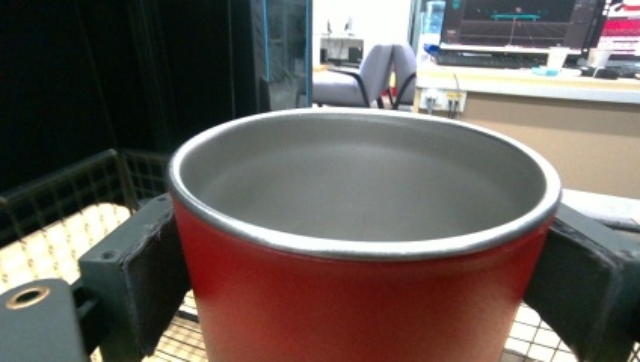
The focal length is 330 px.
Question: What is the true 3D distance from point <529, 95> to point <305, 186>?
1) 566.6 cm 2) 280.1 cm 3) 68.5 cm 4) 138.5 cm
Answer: 4) 138.5 cm

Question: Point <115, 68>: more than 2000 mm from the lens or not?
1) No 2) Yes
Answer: 1) No

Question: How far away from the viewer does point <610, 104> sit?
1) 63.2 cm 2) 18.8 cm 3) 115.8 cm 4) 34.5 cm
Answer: 3) 115.8 cm

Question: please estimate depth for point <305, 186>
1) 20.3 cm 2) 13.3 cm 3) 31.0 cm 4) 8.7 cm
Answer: 2) 13.3 cm

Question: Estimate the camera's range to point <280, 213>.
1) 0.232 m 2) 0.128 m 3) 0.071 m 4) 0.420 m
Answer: 2) 0.128 m

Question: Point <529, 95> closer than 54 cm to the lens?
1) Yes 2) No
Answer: 2) No

